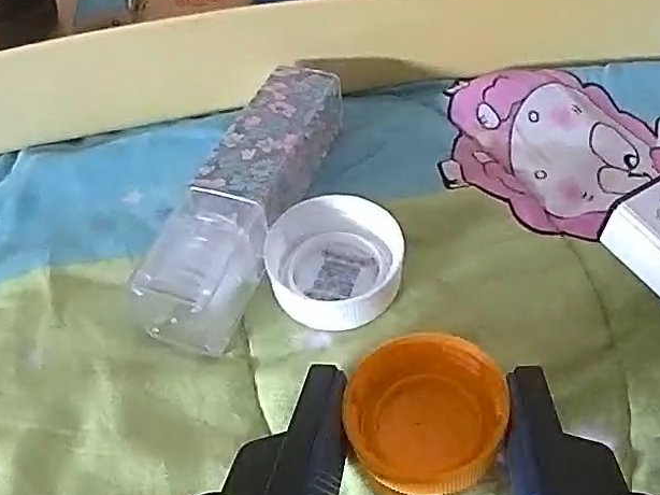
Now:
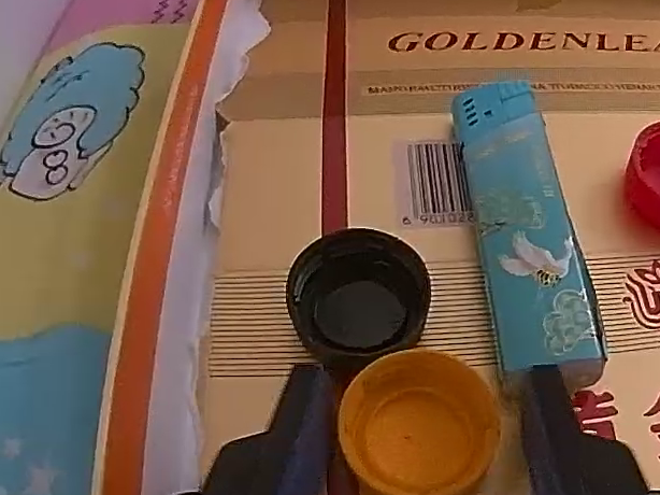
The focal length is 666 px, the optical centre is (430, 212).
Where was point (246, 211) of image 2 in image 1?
out of view
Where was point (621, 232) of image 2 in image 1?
out of view
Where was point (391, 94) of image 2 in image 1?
out of view
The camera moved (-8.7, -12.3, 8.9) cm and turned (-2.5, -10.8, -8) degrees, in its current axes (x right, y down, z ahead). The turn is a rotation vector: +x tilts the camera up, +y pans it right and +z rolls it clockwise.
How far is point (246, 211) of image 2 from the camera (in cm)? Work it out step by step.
Same point in image 1: out of view, so can't triangulate
Estimated depth ≈ 16.1 cm
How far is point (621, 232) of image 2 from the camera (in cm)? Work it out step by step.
Same point in image 1: out of view, so can't triangulate
Estimated depth ≈ 16.3 cm
